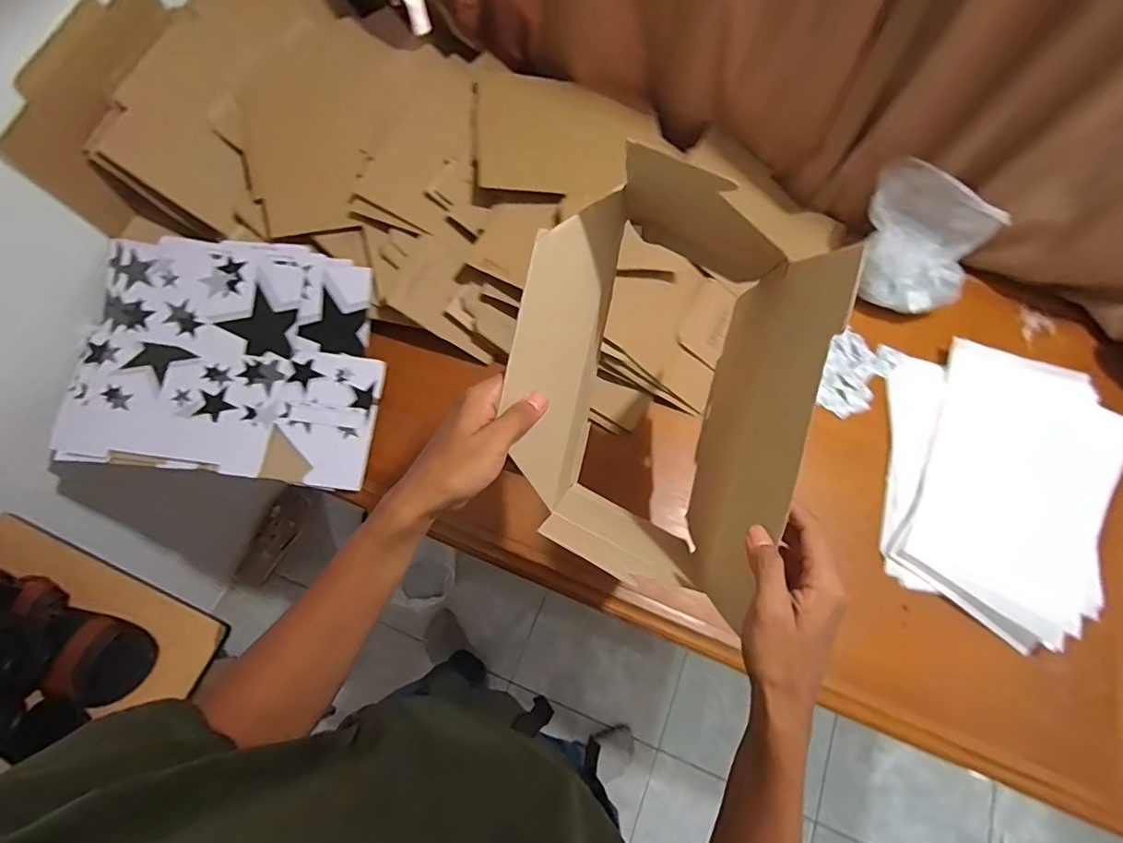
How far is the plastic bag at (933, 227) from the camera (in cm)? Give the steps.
Opposite edges: (955, 177), (870, 304)
Physical size ≈ 24.3 cm
Size in pixels = √((955 − 870)² + (304 − 177)²) = 153 px
Focal length ≈ 530 px
Distance from the camera = focal length × physical size ÷ size in pixels = 530 × 24.3 ÷ 153 = 84.2 cm
